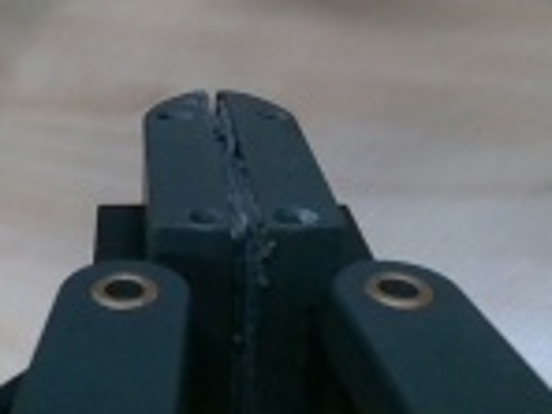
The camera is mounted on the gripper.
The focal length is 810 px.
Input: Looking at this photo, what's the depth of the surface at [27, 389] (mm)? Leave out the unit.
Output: 61
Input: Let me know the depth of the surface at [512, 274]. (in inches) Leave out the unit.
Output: 6.6
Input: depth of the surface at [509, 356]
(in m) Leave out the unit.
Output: 0.070
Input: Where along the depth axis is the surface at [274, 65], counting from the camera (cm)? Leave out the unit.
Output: 19.5
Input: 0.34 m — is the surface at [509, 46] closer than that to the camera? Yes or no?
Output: Yes
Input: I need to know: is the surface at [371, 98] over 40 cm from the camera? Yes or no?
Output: No
